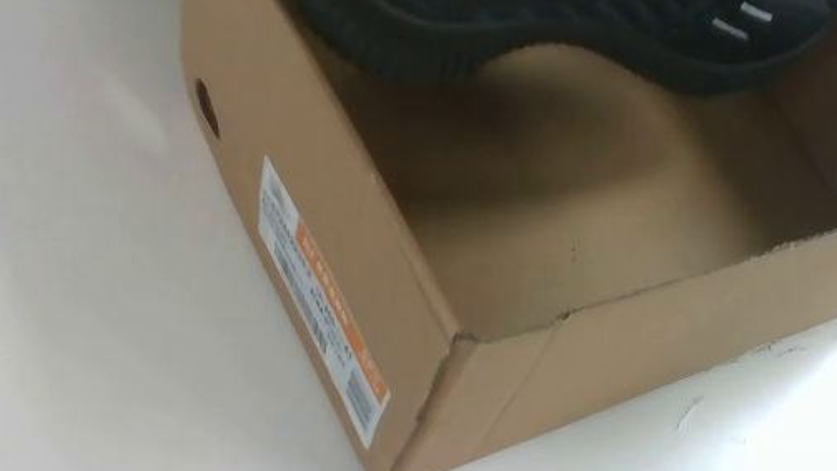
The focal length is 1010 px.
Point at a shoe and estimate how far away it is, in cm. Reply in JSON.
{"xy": [703, 25], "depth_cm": 42.6}
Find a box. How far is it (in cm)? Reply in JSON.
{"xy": [518, 248], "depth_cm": 47.9}
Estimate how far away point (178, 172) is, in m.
0.448
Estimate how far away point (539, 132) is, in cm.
51.9
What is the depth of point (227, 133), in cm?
42.0
